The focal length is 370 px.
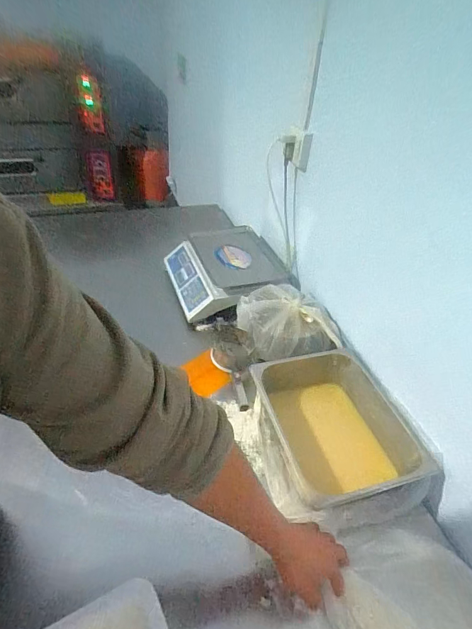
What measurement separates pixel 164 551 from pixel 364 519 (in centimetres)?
38.7

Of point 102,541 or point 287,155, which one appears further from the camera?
point 287,155

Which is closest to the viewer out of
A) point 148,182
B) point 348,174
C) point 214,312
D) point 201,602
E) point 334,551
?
point 334,551

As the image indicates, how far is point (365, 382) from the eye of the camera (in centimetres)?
88.8

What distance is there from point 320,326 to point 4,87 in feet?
5.405

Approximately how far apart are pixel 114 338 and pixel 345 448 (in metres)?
0.718

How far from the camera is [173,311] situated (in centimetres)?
113.4

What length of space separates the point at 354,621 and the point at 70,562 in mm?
514

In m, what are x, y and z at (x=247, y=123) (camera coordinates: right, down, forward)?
(0.033, -0.539, 1.049)

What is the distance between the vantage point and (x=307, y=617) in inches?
23.33

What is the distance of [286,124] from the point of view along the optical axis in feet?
3.062

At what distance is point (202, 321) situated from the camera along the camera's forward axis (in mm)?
1122

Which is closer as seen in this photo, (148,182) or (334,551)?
(334,551)

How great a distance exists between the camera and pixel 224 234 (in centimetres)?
133.2

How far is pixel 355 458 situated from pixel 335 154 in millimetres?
762

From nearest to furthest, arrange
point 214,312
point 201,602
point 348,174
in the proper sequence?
1. point 201,602
2. point 348,174
3. point 214,312

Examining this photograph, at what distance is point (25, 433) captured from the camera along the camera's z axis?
0.733m

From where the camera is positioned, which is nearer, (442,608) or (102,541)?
(442,608)

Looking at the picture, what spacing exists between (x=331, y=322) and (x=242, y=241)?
498mm

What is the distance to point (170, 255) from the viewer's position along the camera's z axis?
1.318 meters

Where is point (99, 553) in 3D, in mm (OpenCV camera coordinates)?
(-264, 460, 716)

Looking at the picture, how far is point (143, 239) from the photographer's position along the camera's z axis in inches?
55.82

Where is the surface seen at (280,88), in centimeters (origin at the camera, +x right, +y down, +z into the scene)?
(9.3, -46.6, 76.5)
